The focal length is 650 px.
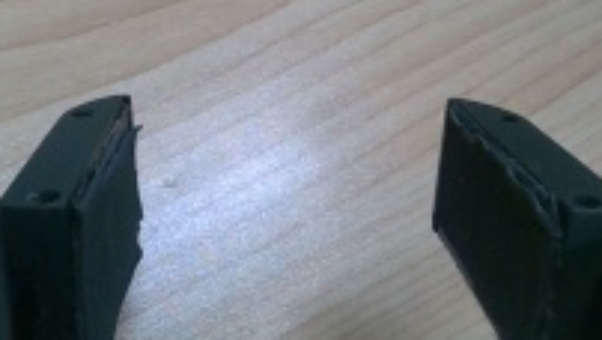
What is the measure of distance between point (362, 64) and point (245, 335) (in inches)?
2.76

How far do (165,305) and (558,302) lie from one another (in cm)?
6.5

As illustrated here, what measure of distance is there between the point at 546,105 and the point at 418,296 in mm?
66

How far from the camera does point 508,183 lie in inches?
3.38

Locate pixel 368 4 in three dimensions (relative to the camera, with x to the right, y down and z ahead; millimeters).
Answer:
(16, -41, 162)

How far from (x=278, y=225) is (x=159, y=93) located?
37 millimetres

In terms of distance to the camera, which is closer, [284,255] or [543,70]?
[284,255]

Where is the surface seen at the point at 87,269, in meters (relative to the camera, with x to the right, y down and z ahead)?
(-0.025, 0.012, 0.075)

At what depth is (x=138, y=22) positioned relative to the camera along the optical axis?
13.9 cm

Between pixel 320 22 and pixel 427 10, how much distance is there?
3.1 cm

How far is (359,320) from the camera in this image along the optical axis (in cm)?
12.4

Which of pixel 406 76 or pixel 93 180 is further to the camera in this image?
pixel 406 76

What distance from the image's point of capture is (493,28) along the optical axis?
172mm

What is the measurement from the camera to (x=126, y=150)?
0.306 feet

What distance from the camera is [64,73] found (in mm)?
128

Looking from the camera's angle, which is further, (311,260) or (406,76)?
(406,76)

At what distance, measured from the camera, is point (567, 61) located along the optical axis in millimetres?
175

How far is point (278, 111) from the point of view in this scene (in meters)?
0.140

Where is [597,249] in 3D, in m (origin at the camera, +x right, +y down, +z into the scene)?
(0.034, 0.009, 0.077)

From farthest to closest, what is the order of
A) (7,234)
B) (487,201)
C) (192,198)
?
(192,198)
(487,201)
(7,234)

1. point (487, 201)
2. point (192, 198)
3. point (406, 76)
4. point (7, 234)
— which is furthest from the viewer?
point (406, 76)

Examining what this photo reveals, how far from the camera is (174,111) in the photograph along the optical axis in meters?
0.132
